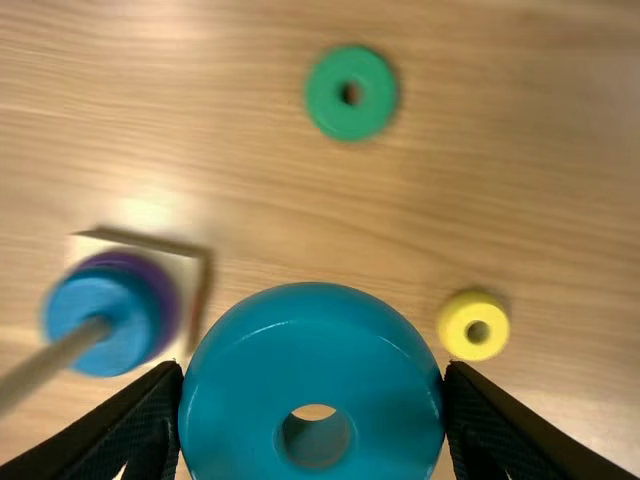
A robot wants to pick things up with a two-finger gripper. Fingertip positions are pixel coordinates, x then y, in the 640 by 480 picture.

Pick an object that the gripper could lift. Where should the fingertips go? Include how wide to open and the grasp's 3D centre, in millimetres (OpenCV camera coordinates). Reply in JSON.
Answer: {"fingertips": [[294, 65], [399, 130]], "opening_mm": 79, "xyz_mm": [22, -94, 252]}

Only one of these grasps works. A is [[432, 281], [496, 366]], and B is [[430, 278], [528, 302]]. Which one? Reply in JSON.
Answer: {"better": "A", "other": "slips"}

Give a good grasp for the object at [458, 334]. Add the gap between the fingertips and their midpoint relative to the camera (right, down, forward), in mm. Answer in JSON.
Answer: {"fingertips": [[431, 353], [503, 287]], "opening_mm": 71, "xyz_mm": [112, 58, 283]}

